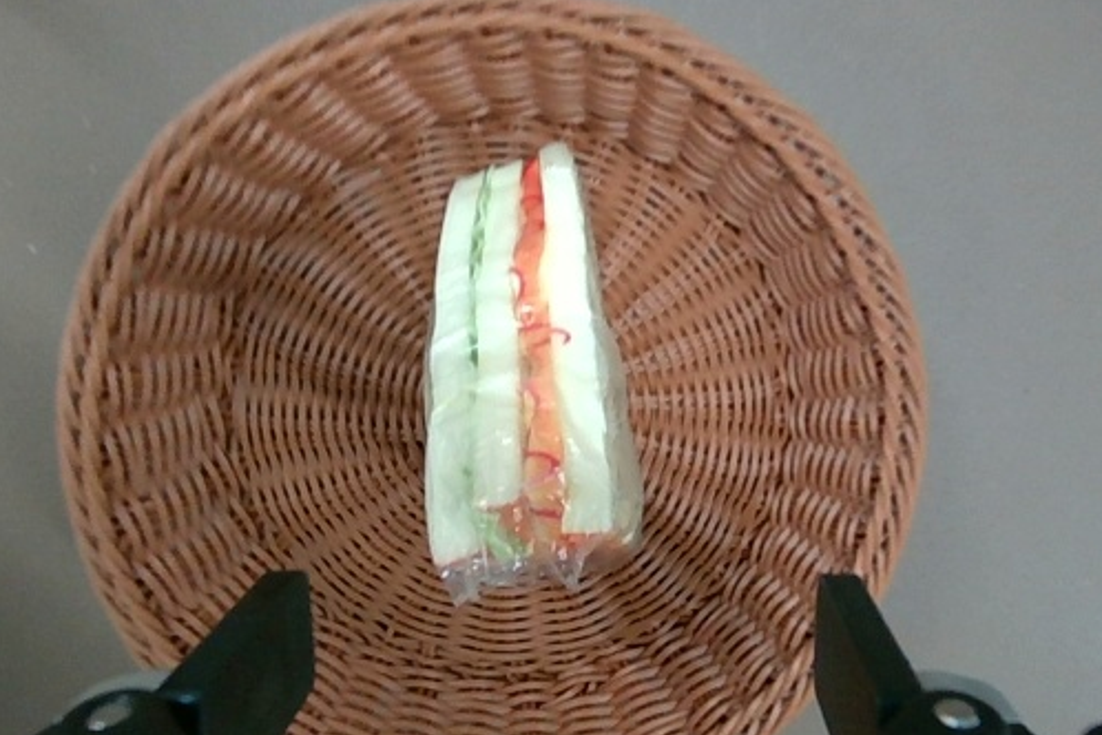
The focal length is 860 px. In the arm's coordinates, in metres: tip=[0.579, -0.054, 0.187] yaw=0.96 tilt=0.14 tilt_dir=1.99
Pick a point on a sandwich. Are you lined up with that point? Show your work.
Sandwich: at (523, 370)
Going straight down, the gripper lands at: (570, 506)
Offset right in the image ≈ -0.012 m
Offset up in the image ≈ 0.033 m
Image right, in the arm's axes = (cos(yaw), sin(yaw)) = (cos(0.96), sin(0.96)) = (0.574, 0.819)
Image up, in the arm's axes = (-sin(yaw), cos(yaw)) = (-0.819, 0.574)
Move = offset right · image right + offset up · image up = -0.012 · (0.574, 0.819) + 0.033 · (-0.819, 0.574) = (-0.034, 0.009) m
Target = tip + move = (0.579, -0.054) + (-0.034, 0.009) = (0.545, -0.045) m
Distance to move = √((-0.034)² + 0.009²) = 0.035 m
Lined up (within 0.02 m)? 0.035 ≥ 0.02, so no
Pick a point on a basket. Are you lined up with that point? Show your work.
Basket: at (211, 326)
Going straight down, the gripper lands at: (570, 506)
Offset right in the image ≈ -0.133 m
Offset up in the image ≈ 0.041 m
Image right, in the arm's axes = (cos(yaw), sin(yaw)) = (cos(0.96), sin(0.96)) = (0.574, 0.819)
Image up, in the arm's axes = (-sin(yaw), cos(yaw)) = (-0.819, 0.574)
Move = offset right · image right + offset up · image up = -0.133 · (0.574, 0.819) + 0.041 · (-0.819, 0.574) = (-0.110, -0.085) m
Target = tip + move = (0.579, -0.054) + (-0.110, -0.085) = (0.469, -0.139) m
Distance to move = √((-0.110)² + (-0.085)²) = 0.139 m
Lined up (within 0.02 m)? 0.139 ≥ 0.02, so no
